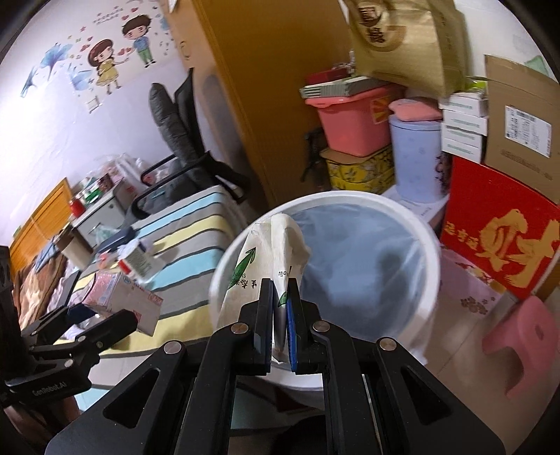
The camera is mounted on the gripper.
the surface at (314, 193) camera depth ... 83.4 centimeters.
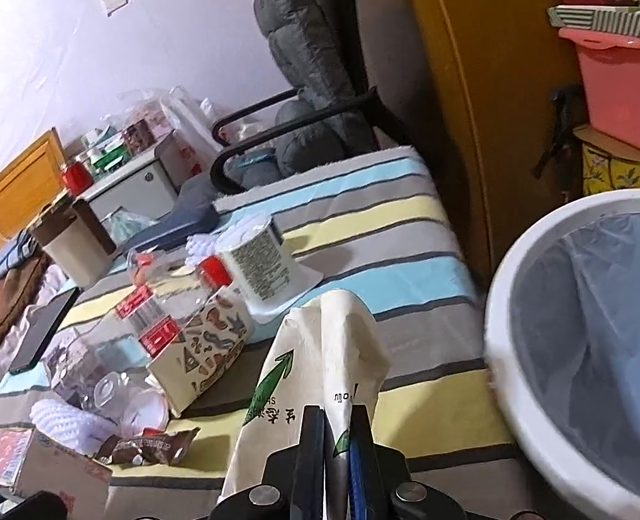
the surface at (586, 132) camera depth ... 57.4 centimeters.
